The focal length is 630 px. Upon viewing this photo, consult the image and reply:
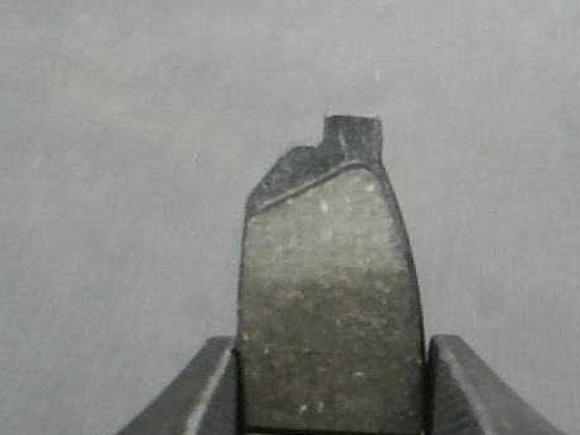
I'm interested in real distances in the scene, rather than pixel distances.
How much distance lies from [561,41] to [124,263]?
34.9cm

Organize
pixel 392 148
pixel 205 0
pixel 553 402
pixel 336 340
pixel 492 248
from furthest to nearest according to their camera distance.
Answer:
pixel 205 0, pixel 392 148, pixel 492 248, pixel 553 402, pixel 336 340

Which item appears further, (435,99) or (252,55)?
(252,55)

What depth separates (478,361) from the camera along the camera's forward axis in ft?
0.33

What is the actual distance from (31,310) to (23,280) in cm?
2.2

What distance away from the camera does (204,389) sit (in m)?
0.10

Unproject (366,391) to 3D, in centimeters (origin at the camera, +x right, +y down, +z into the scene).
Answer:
(1.4, 3.1, 11.2)

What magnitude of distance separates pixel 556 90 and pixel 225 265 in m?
0.26

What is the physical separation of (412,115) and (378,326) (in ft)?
1.12

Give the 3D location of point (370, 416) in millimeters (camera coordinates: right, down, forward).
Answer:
(15, 36, 112)

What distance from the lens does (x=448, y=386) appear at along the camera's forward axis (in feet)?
0.33

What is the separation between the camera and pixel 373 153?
11.3 cm

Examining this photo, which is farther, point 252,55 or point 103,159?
point 252,55

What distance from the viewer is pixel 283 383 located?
11.2cm

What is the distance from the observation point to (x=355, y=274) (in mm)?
110

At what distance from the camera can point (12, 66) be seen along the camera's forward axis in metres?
0.50

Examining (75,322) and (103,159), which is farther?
(103,159)

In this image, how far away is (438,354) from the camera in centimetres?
10.8

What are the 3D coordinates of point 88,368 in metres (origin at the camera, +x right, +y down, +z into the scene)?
(-0.109, 0.082, 0.351)

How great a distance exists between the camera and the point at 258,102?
452 millimetres

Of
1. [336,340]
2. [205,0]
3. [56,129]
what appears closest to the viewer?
[336,340]

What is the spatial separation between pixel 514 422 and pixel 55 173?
0.40 metres
